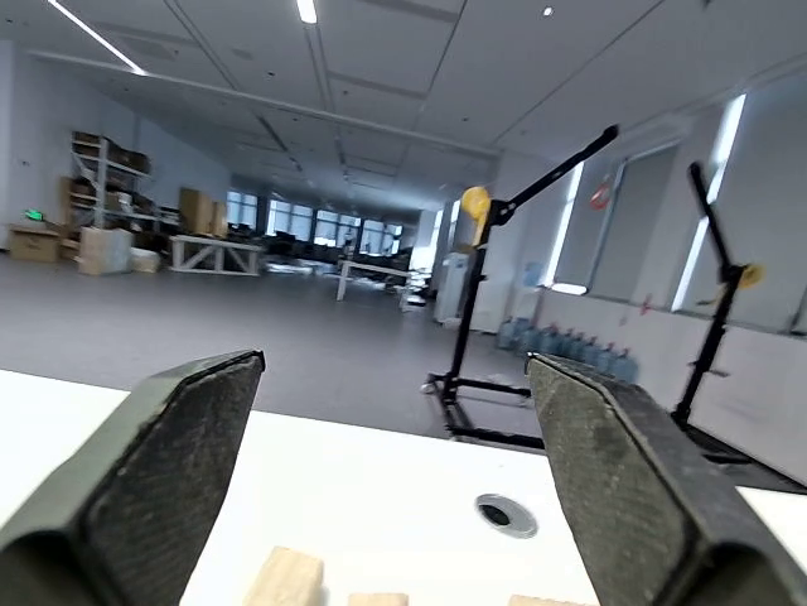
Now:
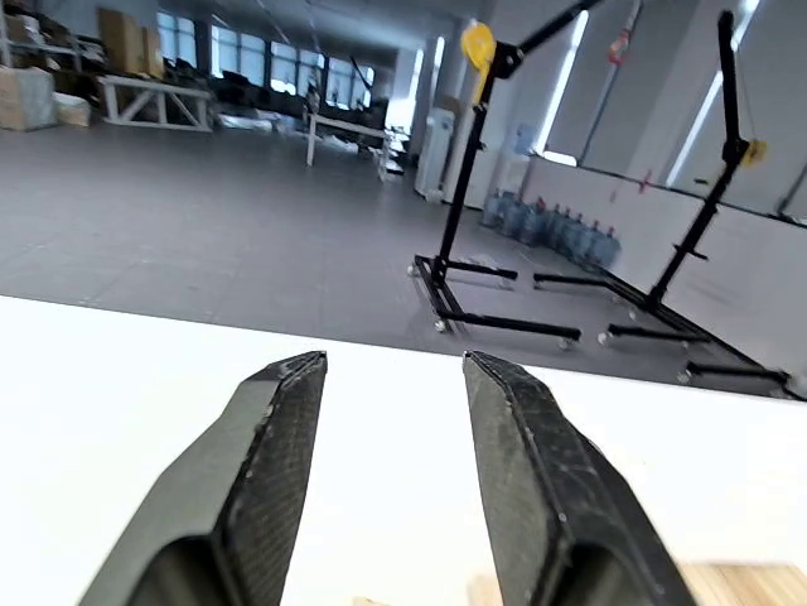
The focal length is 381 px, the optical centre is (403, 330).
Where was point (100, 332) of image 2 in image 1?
[95, 396]
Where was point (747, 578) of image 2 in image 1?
out of view
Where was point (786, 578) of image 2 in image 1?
out of view
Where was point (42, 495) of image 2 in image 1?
out of view
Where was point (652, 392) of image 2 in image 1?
hidden
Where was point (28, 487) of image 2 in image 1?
out of view
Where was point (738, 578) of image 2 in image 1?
out of view
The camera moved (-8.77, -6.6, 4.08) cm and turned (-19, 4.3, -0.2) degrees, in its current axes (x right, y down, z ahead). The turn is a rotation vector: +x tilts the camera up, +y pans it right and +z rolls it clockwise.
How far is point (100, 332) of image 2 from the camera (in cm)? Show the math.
Match in image 1: (95, 396)
Lens distortion: small
With the camera's turn undone = (95, 396) rotated by (19, -4.3, 0.2) degrees = (45, 267)
Parallax in y = 267 - 332 = -65 px
Pixels from centre = 267 - 330 = -63 px
Depth = (focal length × move down - pixels from centre × move ahead) / parallax = (381 × (-6.6) - (-63) × 4.08) / (-65) = (-2514.6 - (-257.04)) / (-65) = -2257.56 / (-65) = 34.7 cm
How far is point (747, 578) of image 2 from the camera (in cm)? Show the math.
Match in image 1: out of view, so can't triangulate
Estimated depth ≈ 23.1 cm
